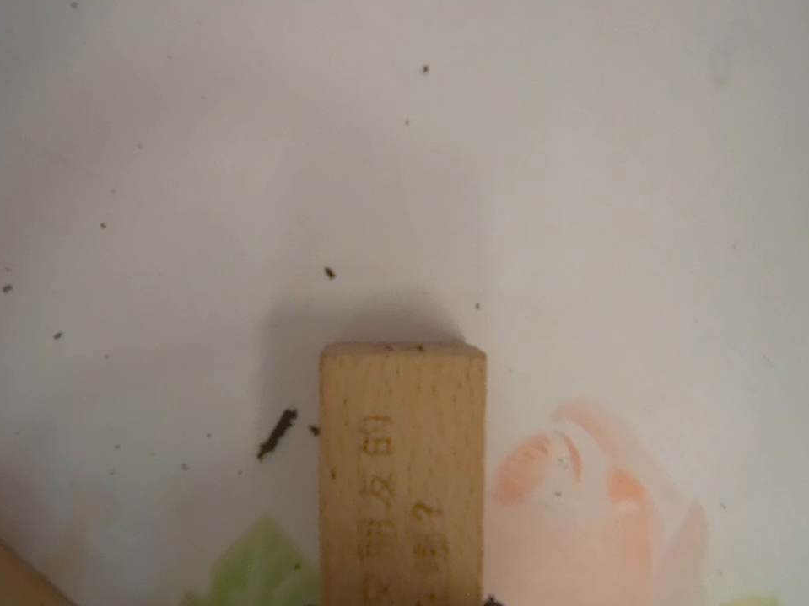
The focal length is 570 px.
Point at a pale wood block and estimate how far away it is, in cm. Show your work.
Location: (403, 397)
Edge pixels: (321, 593), (482, 593)
Apparent size = 482 - 321 = 161 px
Actual size ≈ 2.4 cm
Distance from the camera = focal length · actual size / apparent size = 570 · 2.4 / 161 = 8.5 cm
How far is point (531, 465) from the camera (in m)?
0.101
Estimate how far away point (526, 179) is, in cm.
9.5
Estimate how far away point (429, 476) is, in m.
0.082
